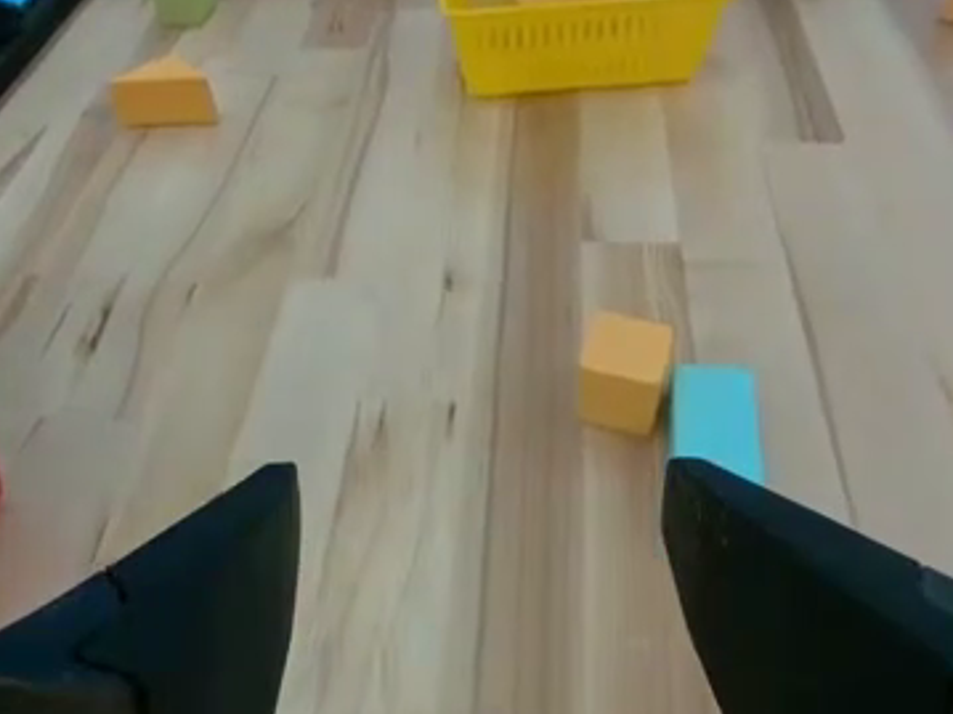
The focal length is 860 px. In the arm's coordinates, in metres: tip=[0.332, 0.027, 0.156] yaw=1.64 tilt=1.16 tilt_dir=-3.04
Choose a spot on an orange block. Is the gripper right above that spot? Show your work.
Orange block: at (160, 94)
Where the gripper would land: below the image
Error right in the image ~ -0.159 m
Error up in the image ~ 0.382 m
Image right, in the arm's axes = (cos(yaw), sin(yaw)) = (cos(1.64), sin(1.64)) = (-0.069, 0.998)
Image up, in the arm's axes = (-sin(yaw), cos(yaw)) = (-0.998, -0.069)
Move = error right * image right + error up * image up = -0.159 * (-0.069, 0.998) + 0.382 * (-0.998, -0.069) = (-0.370, -0.185) m
Goal = tip + move = (0.332, 0.027) + (-0.370, -0.185) = (-0.038, -0.158) m
Distance to move = sqrt((-0.370)**2 + (-0.185)**2) = 0.414 m
Lined up (within 0.02 m)? 0.414 >= 0.02, so no
